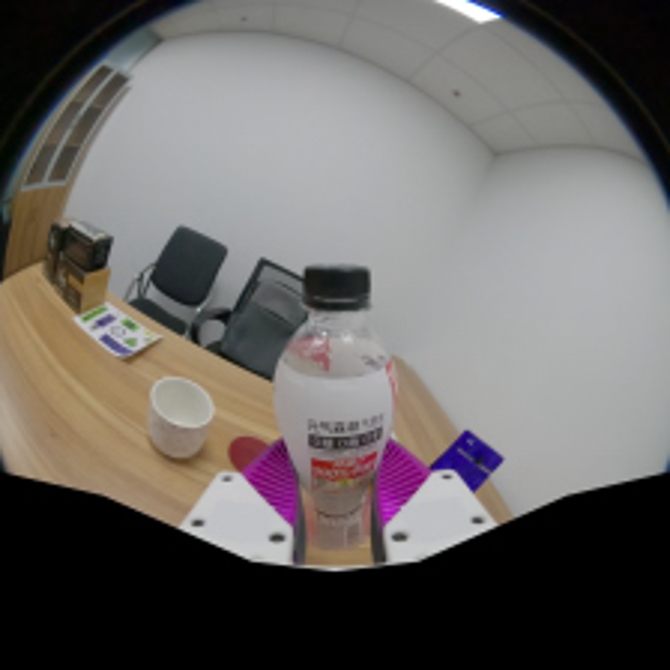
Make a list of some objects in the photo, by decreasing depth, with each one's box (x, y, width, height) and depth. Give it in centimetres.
black office chair: [126, 227, 101, 111]; 122.6 cm
black office chair: [191, 257, 117, 123]; 112.9 cm
red round coaster: [227, 437, 42, 36]; 37.6 cm
white cup: [150, 377, 65, 81]; 32.8 cm

